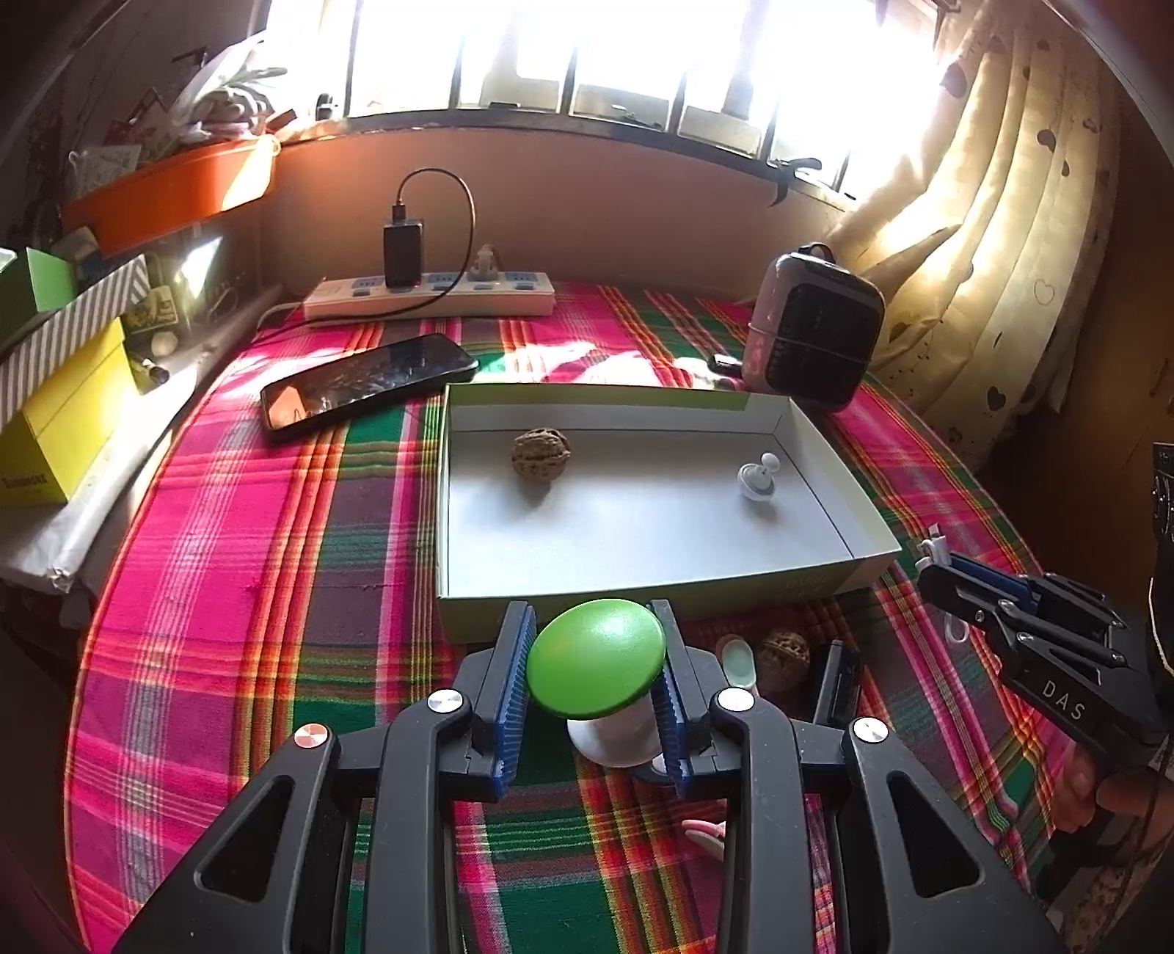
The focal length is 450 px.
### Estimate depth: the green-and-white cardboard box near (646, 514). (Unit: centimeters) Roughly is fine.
25 cm

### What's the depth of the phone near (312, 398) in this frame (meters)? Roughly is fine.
0.26 m

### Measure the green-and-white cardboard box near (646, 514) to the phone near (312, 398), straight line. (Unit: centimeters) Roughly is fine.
23 cm

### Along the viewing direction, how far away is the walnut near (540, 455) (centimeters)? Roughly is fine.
24 cm

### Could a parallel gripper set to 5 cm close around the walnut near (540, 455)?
yes

